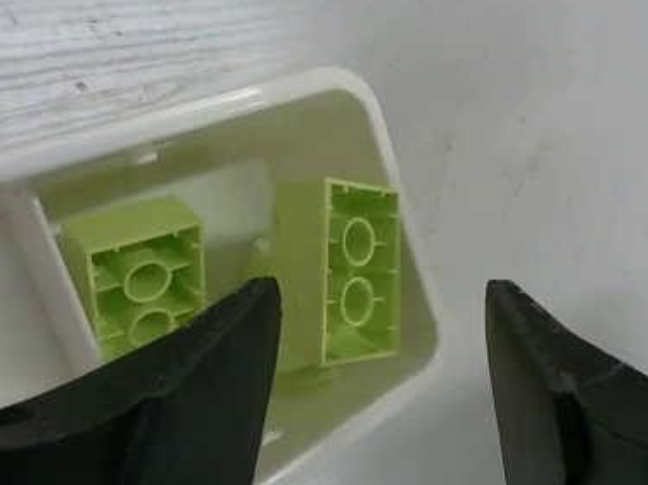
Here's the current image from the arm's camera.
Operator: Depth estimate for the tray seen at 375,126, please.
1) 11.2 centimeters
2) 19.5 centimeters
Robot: 2) 19.5 centimeters
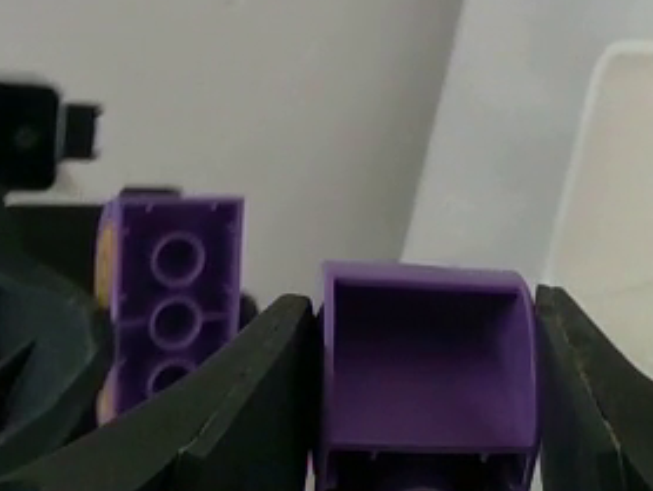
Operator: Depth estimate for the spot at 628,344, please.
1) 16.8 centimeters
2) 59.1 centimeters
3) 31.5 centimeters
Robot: 3) 31.5 centimeters
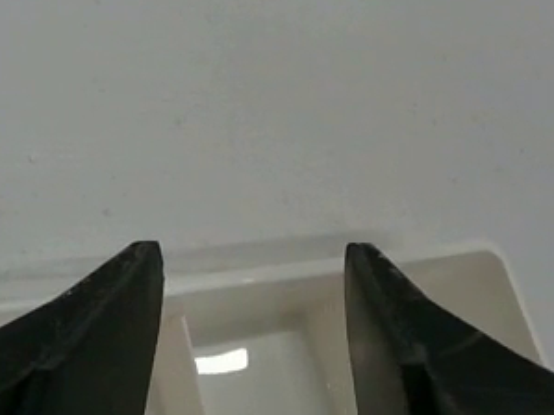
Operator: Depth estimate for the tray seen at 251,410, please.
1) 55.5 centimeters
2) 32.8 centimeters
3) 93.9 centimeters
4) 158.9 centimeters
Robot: 2) 32.8 centimeters
